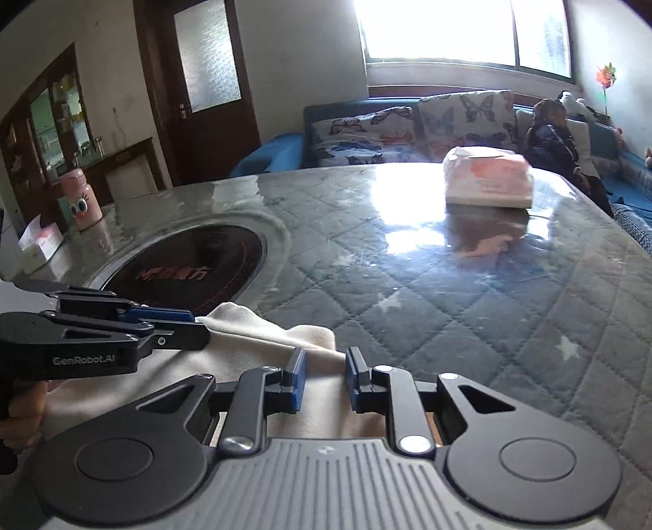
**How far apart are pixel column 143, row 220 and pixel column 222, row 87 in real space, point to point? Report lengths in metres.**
2.15 meters.

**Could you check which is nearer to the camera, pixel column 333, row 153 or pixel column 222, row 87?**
Pixel column 333, row 153.

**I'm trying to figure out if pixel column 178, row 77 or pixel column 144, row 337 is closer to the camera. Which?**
Pixel column 144, row 337.

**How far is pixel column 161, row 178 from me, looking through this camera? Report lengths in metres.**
2.18 meters.

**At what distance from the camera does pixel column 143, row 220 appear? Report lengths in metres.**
0.51 meters.

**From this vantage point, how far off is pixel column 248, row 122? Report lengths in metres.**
1.95 meters.

